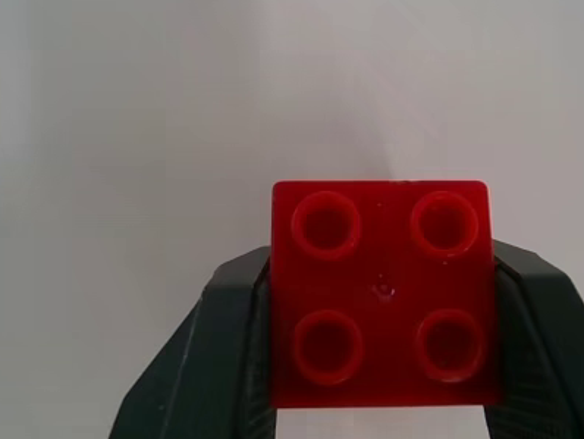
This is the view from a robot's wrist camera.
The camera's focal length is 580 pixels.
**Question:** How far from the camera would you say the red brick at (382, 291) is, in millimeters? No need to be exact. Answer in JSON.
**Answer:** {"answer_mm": 78}

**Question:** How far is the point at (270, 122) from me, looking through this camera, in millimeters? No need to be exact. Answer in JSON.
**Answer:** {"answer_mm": 131}

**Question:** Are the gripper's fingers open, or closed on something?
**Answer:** Closed on something.

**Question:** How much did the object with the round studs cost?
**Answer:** I can't tell its price from a photo.

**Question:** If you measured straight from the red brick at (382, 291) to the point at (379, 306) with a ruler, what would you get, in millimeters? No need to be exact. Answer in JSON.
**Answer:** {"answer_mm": 2}

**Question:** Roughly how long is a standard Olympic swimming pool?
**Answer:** An Olympic swimming pool is 50 metres long.

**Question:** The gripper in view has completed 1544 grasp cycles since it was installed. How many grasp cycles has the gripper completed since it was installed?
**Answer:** It has completed 1544 grasp cycles.

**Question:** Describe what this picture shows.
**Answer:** A red toy-style block with four round studs sits between two dark gripper fingers, against a plain pale grey surface.

